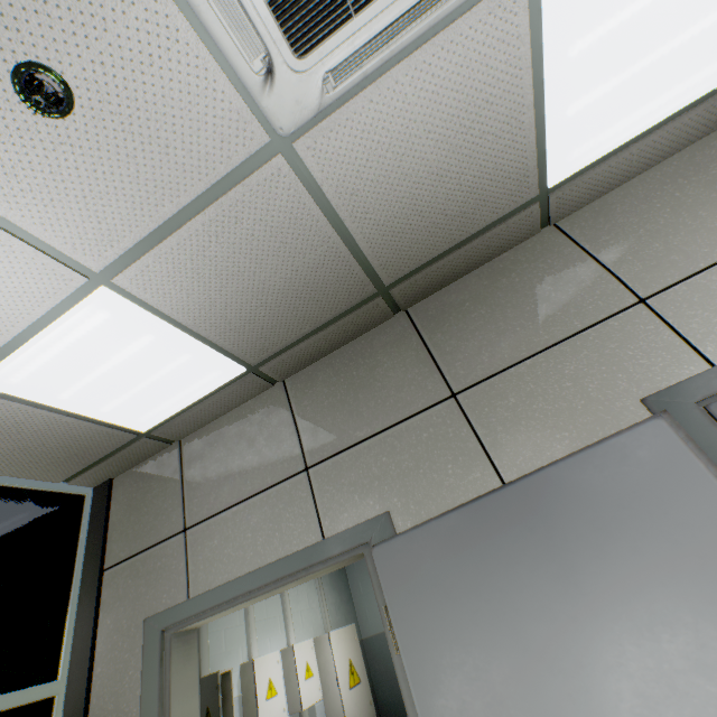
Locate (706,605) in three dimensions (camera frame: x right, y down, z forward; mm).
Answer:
(1016, 721, 1047)

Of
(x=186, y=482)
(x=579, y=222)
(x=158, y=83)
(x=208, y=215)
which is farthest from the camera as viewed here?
(x=186, y=482)

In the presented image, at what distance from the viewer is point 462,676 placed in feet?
4.38

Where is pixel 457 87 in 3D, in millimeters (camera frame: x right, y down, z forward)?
(386, -1055, 1397)

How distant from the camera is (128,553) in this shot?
8.31 ft

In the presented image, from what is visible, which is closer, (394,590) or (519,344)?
(394,590)

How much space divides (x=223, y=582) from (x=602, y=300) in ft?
8.55

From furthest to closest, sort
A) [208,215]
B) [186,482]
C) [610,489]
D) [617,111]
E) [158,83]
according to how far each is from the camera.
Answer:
[186,482] → [617,111] → [208,215] → [610,489] → [158,83]

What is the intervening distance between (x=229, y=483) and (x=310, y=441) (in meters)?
0.66

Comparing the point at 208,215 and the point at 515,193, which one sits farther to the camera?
the point at 515,193

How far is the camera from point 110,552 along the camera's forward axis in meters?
2.62

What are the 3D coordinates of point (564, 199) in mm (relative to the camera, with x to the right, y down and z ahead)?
(1151, -888, 2008)

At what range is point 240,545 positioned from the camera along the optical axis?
2160mm

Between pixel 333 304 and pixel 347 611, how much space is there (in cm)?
481

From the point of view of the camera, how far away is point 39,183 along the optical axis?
1247mm

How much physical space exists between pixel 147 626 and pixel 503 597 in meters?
2.13

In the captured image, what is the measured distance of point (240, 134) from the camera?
1309mm

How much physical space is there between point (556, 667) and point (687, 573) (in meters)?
0.52

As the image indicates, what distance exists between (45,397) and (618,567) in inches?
111

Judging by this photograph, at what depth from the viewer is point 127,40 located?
104 cm

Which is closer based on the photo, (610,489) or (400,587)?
(610,489)

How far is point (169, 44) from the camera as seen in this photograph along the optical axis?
1072 mm

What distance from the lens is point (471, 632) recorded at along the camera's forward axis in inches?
53.7
